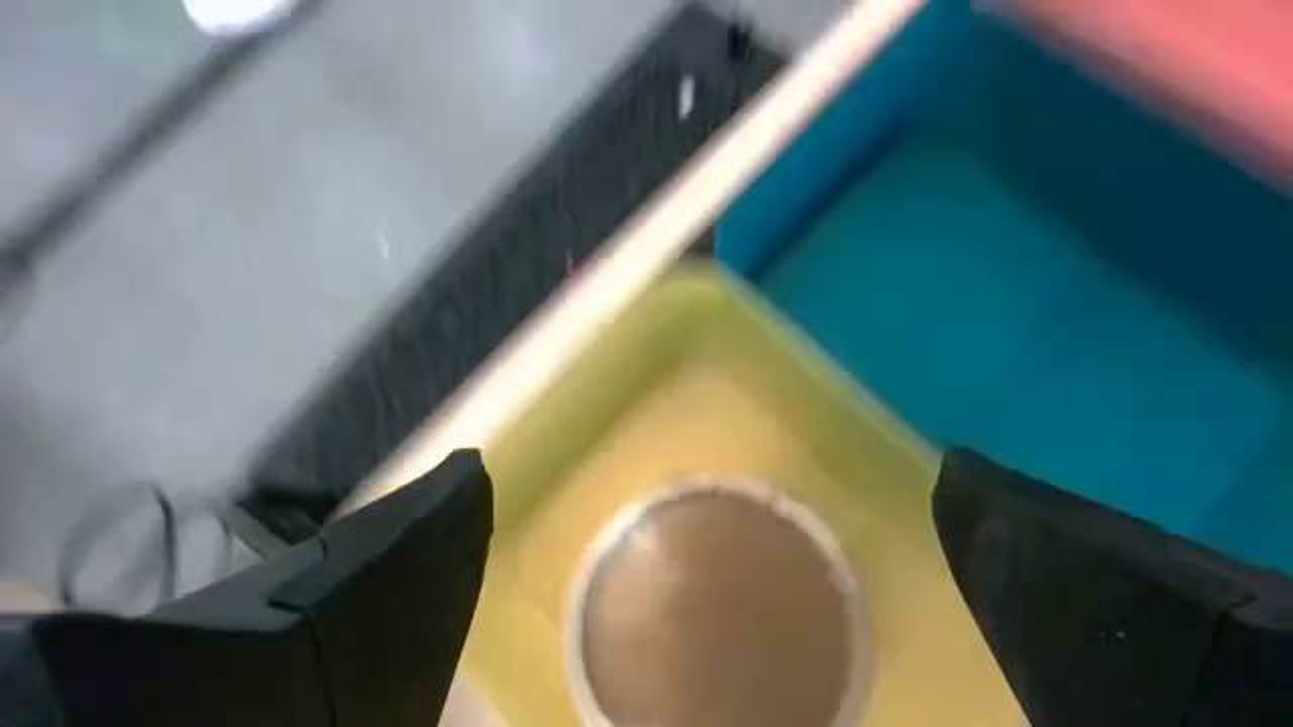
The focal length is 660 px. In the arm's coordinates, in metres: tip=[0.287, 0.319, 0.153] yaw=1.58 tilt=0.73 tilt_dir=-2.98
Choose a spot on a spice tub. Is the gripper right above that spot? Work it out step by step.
Spice tub: pixel (722, 604)
Where the gripper would land: (717, 504)
Error right in the picture: about 0.000 m
Error up in the picture: about -0.018 m
Picture right, in the arm's axes = (cos(yaw), sin(yaw)) = (cos(1.58), sin(1.58)) = (-0.009, 1.000)
Picture up, in the arm's axes = (-sin(yaw), cos(yaw)) = (-1.000, -0.009)
Move = error right * picture right + error up * picture up = 0.000 * (-0.009, 1.000) + (-0.018) * (-1.000, -0.009) = (0.018, 0.000) m
Goal = tip + move = (0.287, 0.319) + (0.018, 0.000) = (0.305, 0.319) m
Distance to move = sqrt(0.018^2 + 0.000^2) = 0.018 m
Lined up (within 0.02 m)? 0.018 < 0.02, so yes
